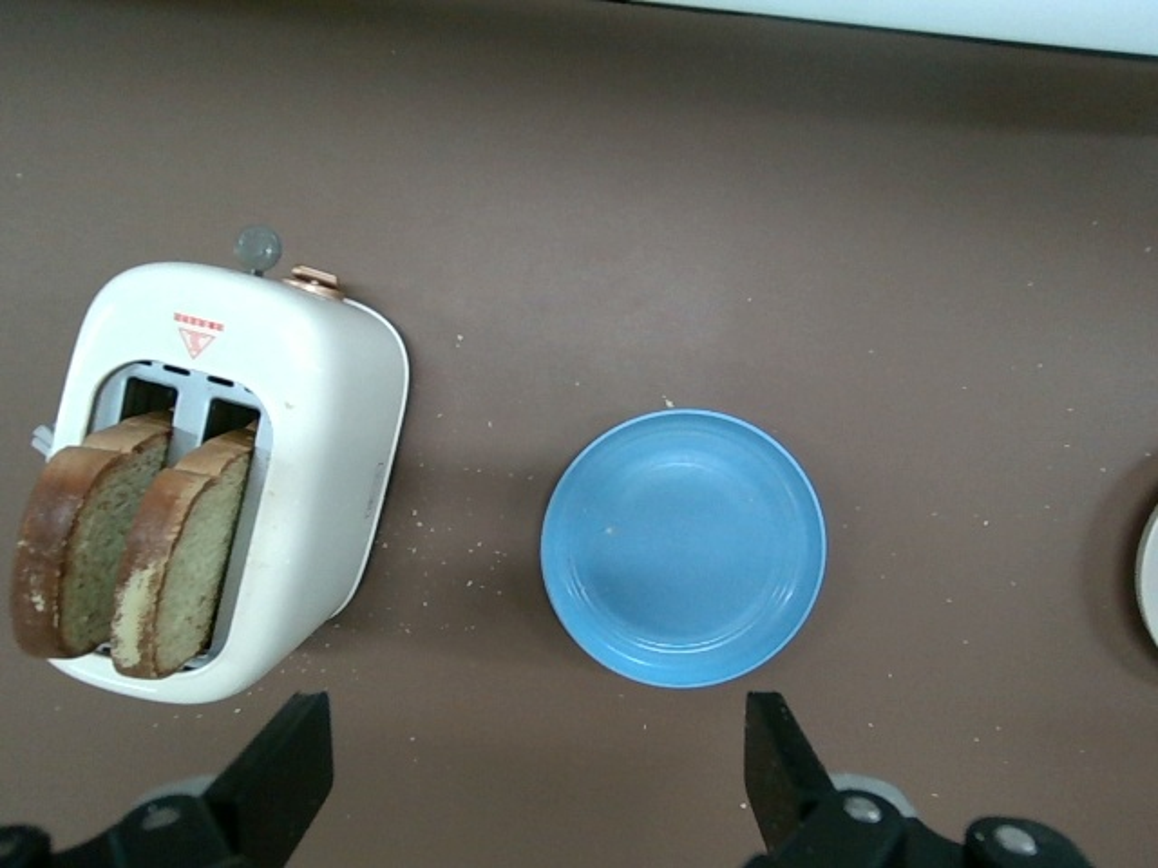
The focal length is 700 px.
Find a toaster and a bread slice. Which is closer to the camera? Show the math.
Toaster: at (227, 348), depth: about 33.4 cm
Bread slice: at (91, 487), depth: about 28.8 cm
Compare the depths: 28.8 < 33.4
Answer: bread slice
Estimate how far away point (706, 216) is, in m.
0.492
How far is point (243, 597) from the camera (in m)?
0.343
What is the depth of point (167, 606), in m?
0.296
